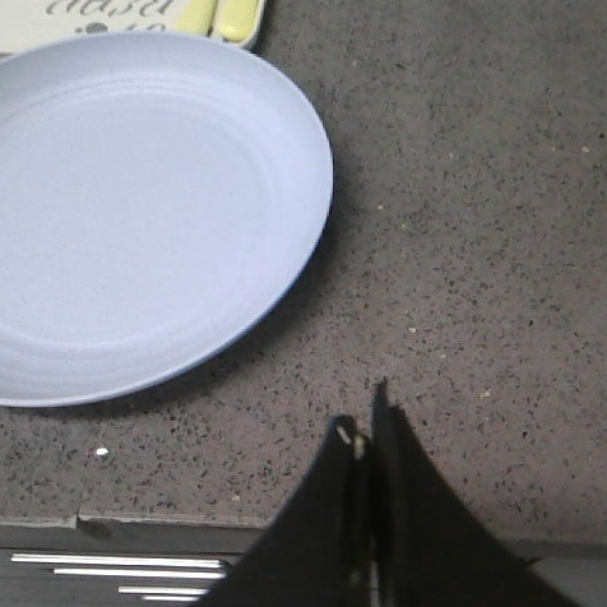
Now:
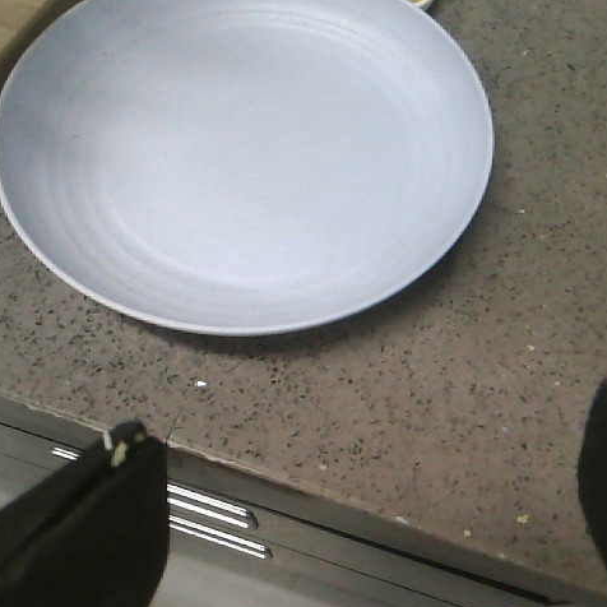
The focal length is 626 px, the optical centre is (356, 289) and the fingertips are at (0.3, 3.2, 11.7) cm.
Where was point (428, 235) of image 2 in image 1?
[292, 251]
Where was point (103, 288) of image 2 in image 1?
out of view
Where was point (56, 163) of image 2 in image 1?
out of view
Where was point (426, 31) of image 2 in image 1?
[250, 66]
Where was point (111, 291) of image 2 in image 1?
out of view
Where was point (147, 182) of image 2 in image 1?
[10, 273]
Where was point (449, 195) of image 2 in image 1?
[304, 210]
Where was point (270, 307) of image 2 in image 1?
[155, 359]
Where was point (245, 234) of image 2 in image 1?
[118, 296]
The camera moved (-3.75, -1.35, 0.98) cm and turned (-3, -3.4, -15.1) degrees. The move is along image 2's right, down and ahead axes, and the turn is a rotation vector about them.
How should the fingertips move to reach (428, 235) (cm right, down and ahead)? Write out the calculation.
Match in image 1: (292, 251)
Lens distortion: small
Corrected for the turn = (292, 251) rotated by (3, 3.4, 15.1) degrees = (345, 208)
Disparity in x = 345 − 428 = -83 px
Pixels from centre = 345 − 356 = -11 px
Depth = (focal length × move right − pixels from centre × move ahead) / disparity = (626 × (-3.75) − (-11) × 0.98) / (-83) = (-2347.5 − (-10.78)) / (-83) = -2336.72 / (-83) = 28.2 cm
Right of the camera = (x − centre x) × depth / focal length = (428 − 356) × 28.2 / 626 = 3.2 cm
Down from the camera = (y − centre y) × depth / focal length = (235 − 289) × 28.2 / 626 = -2.4 cm
Offset = (right, down, depth) − fingertips = (3.2, -2.4, 28.2) − (0.3, 3.2, 11.7) = (2.9, -5.6, 16.5) cm
Between the fingers? no
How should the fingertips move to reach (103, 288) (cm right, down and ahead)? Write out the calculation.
Match in image 1: out of view, so can't triangulate
Depth by eye ≈ 25.4 cm
Right of the camera = (x − centre x) × depth / focal length = (103 − 356) × 25.4 / 626 = -10.3 cm
Down from the camera = (y − centre y) × depth / focal length = (288 − 289) × 25.4 / 626 = 0.0 cm
Offset = (right, down, depth) − fingertips = (-10.3, 0.0, 25.4) − (0.3, 3.2, 11.7) = (-10.6, -3.2, 13.7) cm
Between the fingers? no
